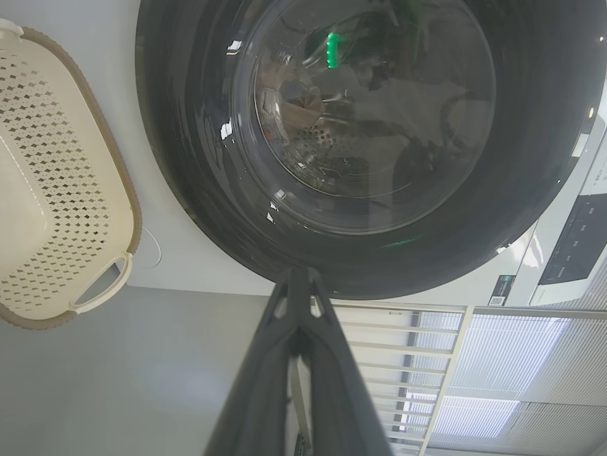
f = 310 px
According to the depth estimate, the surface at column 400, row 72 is 324 millimetres from the camera.
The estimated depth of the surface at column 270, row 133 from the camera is 393 millimetres.
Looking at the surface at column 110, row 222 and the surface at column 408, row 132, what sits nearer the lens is the surface at column 408, row 132.
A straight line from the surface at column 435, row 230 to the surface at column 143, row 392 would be 675 millimetres long.
